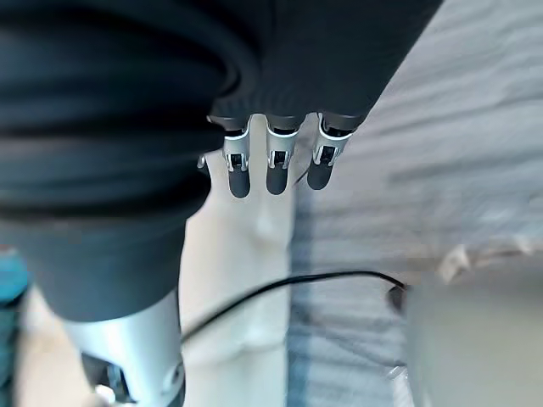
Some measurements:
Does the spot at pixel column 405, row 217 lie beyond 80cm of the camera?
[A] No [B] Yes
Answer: [A]
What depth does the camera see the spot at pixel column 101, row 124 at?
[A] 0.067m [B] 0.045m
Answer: [B]
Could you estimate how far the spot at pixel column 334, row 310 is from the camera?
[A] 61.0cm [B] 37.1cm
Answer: [A]
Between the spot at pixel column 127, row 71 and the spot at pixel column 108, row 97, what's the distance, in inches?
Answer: 0.2in
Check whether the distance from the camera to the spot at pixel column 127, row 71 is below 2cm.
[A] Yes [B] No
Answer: [B]
